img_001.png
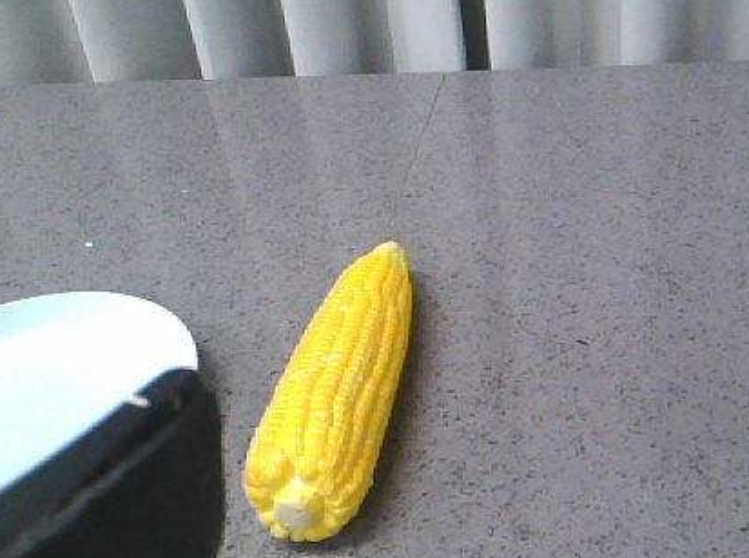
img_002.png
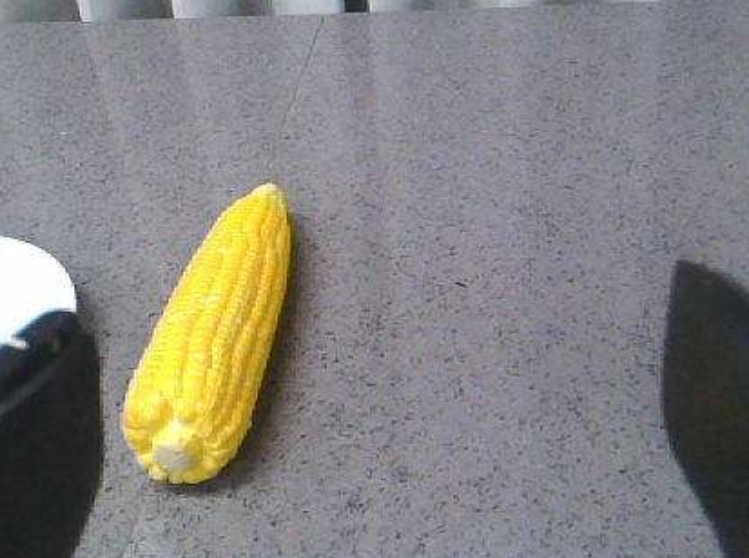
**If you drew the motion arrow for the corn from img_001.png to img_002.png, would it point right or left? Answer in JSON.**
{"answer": "left"}

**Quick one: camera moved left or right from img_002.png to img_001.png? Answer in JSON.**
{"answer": "left"}

